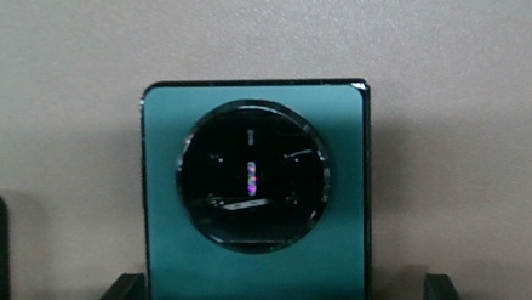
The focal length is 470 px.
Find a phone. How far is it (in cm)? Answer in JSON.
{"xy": [257, 236], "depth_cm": 13.0}
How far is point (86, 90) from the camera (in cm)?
15.3
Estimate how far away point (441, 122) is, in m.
0.152
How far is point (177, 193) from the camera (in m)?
0.132
